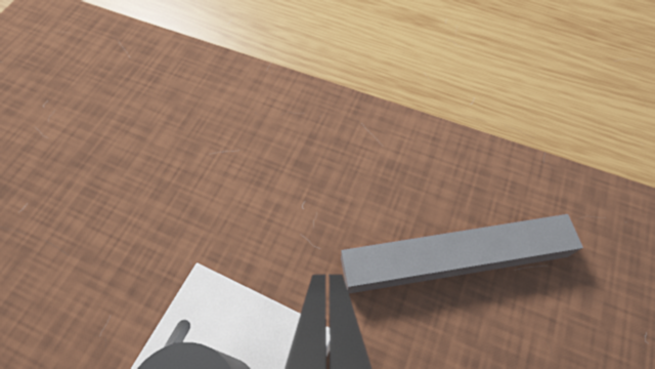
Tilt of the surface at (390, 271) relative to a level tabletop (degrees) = 0 deg
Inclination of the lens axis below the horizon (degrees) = 63 deg
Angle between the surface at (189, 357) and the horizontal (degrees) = 0 deg
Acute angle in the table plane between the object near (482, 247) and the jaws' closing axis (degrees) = 9 deg
